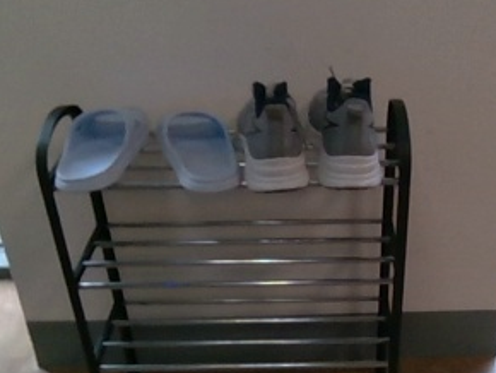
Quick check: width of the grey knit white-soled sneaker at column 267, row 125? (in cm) 8.6 cm
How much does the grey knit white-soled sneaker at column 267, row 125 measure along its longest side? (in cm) 14.9 cm
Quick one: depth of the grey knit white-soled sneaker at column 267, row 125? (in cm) 94.8 cm
